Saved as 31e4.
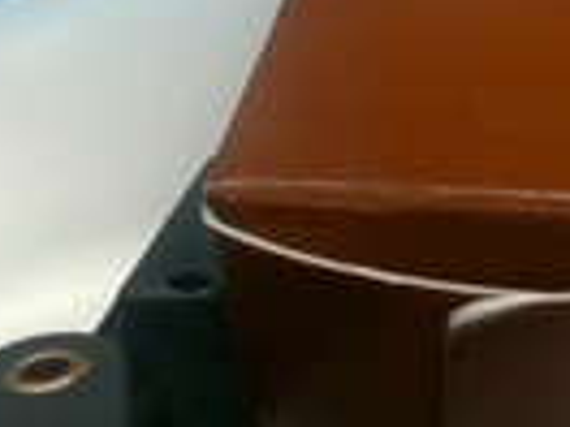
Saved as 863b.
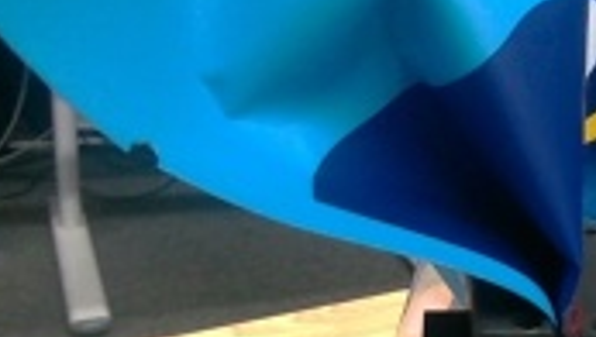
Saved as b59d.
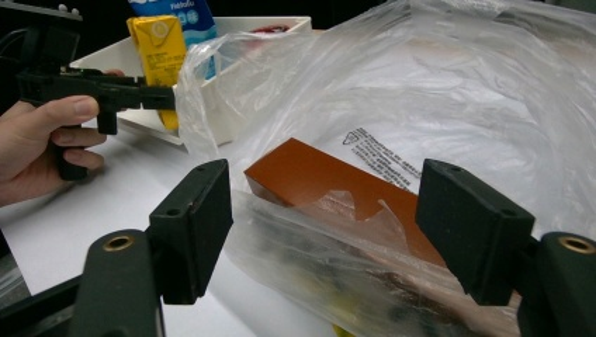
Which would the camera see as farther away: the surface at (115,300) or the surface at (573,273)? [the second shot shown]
The surface at (115,300) sits farther back.
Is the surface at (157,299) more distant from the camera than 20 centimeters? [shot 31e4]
No.
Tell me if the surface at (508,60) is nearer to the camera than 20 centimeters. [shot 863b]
Yes.
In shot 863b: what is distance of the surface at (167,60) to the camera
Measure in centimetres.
Approximately 7.2 centimeters.
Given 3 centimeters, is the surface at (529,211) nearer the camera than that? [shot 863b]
No.
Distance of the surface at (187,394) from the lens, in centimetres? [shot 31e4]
It's roughly 7.7 centimeters from the lens.
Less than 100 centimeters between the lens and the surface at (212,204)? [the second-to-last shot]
No.
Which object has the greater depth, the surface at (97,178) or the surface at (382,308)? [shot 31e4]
It would be the surface at (97,178).
